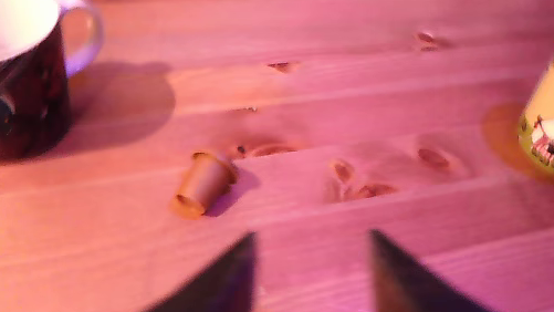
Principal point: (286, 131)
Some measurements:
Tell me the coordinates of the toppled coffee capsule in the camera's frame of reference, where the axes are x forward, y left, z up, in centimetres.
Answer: 28.1, 4.5, -2.8
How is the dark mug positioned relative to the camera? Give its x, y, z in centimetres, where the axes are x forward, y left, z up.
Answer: 23.9, 13.4, 3.2
